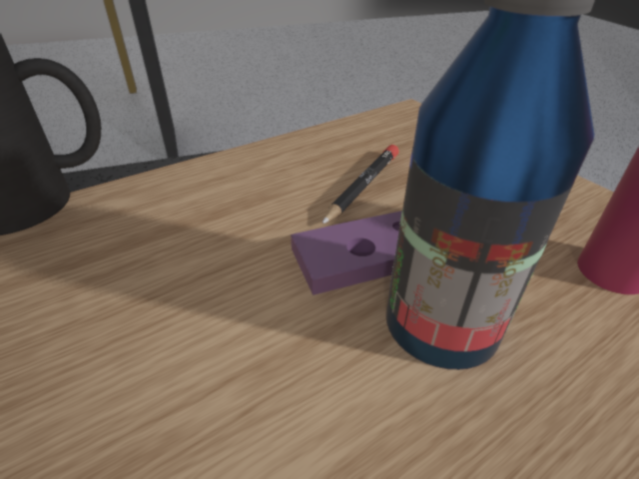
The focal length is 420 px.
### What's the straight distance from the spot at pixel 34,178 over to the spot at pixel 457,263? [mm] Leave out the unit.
266

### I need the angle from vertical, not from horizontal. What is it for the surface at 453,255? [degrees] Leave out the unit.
0

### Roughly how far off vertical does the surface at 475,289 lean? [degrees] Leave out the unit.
0

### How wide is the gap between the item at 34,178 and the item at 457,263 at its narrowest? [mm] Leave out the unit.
224

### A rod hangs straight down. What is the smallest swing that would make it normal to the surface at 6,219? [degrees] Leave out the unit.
90

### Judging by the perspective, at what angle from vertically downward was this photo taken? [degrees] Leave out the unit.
50

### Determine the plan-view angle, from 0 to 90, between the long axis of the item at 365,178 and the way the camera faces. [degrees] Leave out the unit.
30

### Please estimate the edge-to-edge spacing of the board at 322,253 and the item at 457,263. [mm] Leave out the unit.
10

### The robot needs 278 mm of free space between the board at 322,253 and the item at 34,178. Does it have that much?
no

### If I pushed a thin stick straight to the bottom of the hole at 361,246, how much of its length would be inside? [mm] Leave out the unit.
11

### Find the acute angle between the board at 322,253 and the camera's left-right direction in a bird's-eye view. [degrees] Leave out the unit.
19

